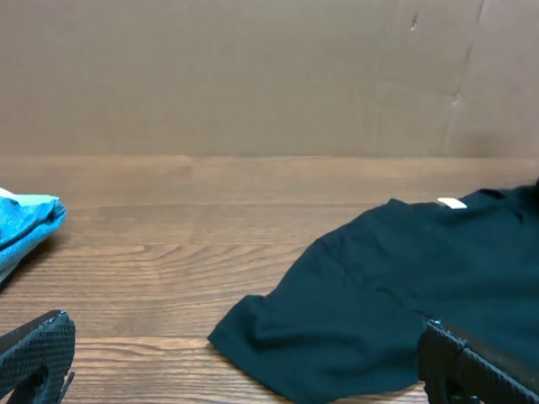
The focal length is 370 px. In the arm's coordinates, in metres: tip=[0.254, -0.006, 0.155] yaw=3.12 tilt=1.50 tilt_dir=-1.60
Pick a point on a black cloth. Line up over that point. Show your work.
Black cloth: pixel (491, 267)
Going straight down, the gripper lands: below the image
Gap right in the image ≈ 0.258 m
Gap up in the image ≈ 0.227 m
Image right, in the arm's axes = (cos(yaw), sin(yaw)) = (cos(3.12), sin(3.12)) = (-1.000, 0.022)
Image up, in the arm's axes = (-sin(yaw), cos(yaw)) = (-0.022, -1.000)
Move = gap right × image right + gap up × image up = 0.258 × (-1.000, 0.022) + 0.227 × (-0.022, -1.000) = (-0.263, -0.221) m
Target = tip + move = (0.254, -0.006) + (-0.263, -0.221) = (-0.009, -0.227) m
Distance to move = √((-0.263)² + (-0.221)²) = 0.344 m
Lined up before moving (within 0.02 m)? 0.344 ≥ 0.02, so no
